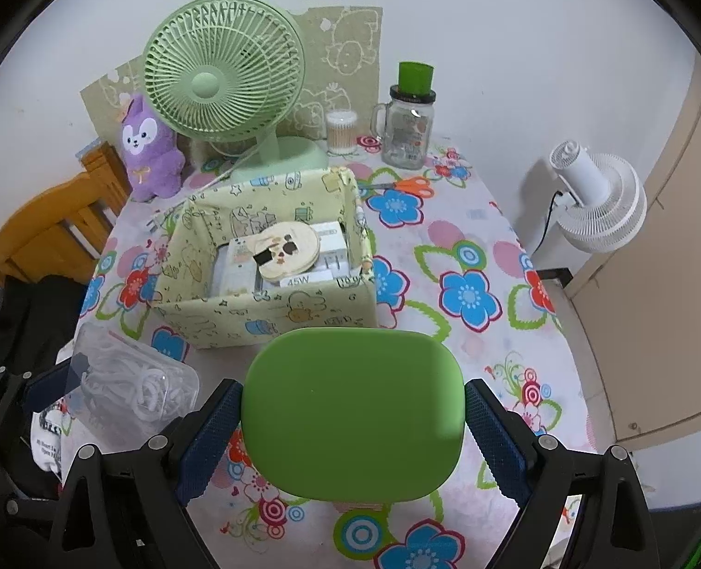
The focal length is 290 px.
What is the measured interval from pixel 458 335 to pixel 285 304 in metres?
0.188

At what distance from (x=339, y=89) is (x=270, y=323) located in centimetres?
45.8

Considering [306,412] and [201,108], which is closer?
[306,412]

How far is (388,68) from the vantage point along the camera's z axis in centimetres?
41.9

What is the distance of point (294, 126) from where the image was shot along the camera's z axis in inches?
19.79

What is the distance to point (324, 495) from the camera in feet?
0.295

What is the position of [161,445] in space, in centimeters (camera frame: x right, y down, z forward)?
(-5.8, 4.7, 6.1)

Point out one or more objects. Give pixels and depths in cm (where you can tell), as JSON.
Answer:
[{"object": "white fan", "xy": [596, 204]}, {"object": "green rounded case", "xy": [353, 412], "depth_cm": 9.9}]

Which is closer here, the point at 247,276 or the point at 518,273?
the point at 247,276

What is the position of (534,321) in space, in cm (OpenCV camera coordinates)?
(22.8, 4.2, 29.8)

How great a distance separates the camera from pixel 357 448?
9.4cm

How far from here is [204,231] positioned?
31.0 cm

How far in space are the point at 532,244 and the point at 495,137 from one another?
0.319 metres

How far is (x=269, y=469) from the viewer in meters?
0.093

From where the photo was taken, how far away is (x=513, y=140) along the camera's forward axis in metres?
0.562

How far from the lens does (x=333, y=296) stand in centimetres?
21.8

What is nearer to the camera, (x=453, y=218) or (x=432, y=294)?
(x=432, y=294)

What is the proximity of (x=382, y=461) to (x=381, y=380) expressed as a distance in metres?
0.032
